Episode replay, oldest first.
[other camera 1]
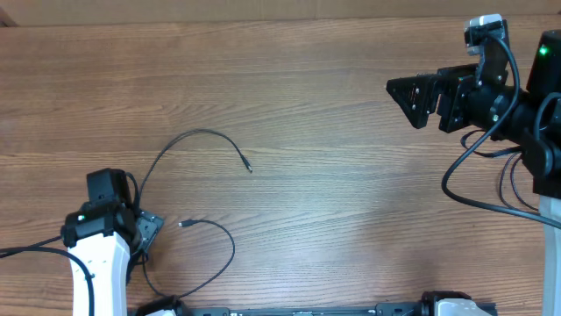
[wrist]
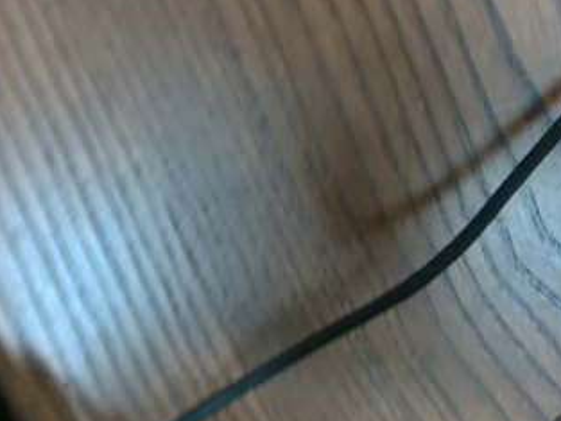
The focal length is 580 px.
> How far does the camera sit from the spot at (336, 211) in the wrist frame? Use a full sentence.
From the lens, the spot at (336, 211) in the wrist frame is about 17.1 cm away.
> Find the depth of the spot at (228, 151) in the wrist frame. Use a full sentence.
The spot at (228, 151) in the wrist frame appears at a camera distance of 17.3 cm.
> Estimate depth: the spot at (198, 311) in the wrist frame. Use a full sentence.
The range from the camera to the spot at (198, 311) in the wrist frame is 18.3 cm.
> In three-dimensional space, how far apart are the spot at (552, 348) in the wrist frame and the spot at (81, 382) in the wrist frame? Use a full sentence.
From the spot at (552, 348) in the wrist frame to the spot at (81, 382) in the wrist frame it is 15.1 cm.
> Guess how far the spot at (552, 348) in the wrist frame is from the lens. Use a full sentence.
From where the picture was taken, the spot at (552, 348) in the wrist frame is about 17.0 cm away.
